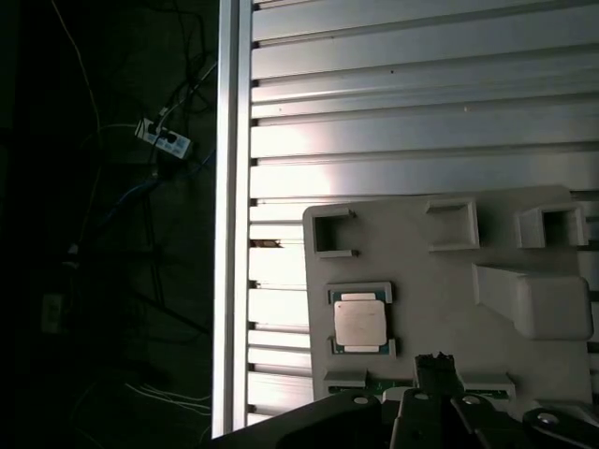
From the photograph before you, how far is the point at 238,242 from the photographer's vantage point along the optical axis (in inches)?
14.36

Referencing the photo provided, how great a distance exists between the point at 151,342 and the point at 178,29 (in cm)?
123.8

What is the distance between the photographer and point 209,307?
135.4cm

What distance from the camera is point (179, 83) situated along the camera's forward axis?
1.447 m

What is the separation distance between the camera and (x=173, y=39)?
1.470 m

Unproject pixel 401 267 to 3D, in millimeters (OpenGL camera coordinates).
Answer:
(89, -30, -315)

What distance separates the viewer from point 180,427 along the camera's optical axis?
1.357m

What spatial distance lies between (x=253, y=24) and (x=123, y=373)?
146.3 cm

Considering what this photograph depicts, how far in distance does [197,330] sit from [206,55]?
104.3cm

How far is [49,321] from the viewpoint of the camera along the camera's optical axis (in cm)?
155.8

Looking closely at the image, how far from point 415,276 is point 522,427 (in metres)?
0.226

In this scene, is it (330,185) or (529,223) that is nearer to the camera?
(529,223)

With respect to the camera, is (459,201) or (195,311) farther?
(195,311)

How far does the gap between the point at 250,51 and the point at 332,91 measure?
9.9 centimetres

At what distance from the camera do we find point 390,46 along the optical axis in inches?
13.13

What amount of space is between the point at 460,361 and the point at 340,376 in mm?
99

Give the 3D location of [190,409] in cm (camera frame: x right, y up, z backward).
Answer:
(-39.2, -65.1, -134.9)

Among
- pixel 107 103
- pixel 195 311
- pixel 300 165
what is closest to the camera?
pixel 300 165

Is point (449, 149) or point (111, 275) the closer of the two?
point (449, 149)

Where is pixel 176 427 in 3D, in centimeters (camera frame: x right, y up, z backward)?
(-44.9, -72.8, -136.2)

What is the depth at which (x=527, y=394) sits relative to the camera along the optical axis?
0.286 metres

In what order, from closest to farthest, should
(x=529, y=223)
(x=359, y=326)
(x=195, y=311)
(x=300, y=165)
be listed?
(x=529, y=223) < (x=359, y=326) < (x=300, y=165) < (x=195, y=311)

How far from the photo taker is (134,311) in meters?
1.446
